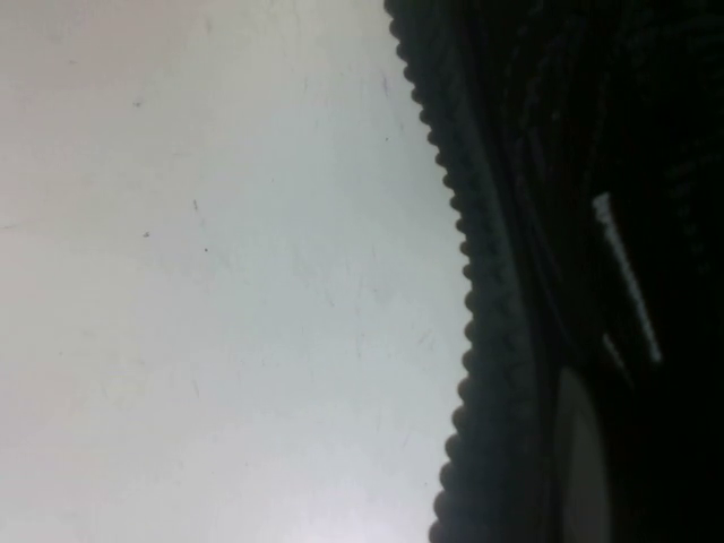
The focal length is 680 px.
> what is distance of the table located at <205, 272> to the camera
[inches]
Estimated at 12.2 inches.
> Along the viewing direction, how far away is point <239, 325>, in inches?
Roughly 12.6 inches.
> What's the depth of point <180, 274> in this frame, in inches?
About 12.0 inches from the camera.
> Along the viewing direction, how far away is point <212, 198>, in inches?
Roughly 12.2 inches.
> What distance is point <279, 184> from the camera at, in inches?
It's about 12.7 inches away.
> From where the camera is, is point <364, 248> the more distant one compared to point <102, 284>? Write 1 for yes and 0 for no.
1
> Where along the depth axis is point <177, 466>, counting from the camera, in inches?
About 12.3 inches.
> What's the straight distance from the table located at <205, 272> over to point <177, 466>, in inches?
Just about 3.5 inches.
